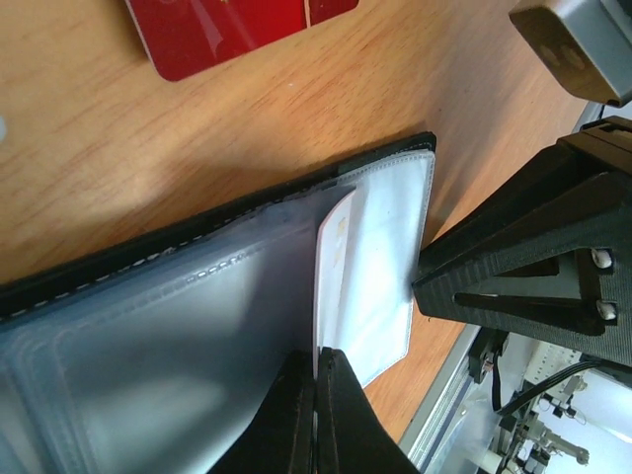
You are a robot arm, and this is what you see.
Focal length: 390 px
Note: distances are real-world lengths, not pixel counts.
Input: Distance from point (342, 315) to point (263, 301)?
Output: 42 mm
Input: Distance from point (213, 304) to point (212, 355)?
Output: 13 mm
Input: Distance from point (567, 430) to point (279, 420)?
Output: 3788 mm
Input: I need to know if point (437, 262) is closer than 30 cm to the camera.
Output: yes
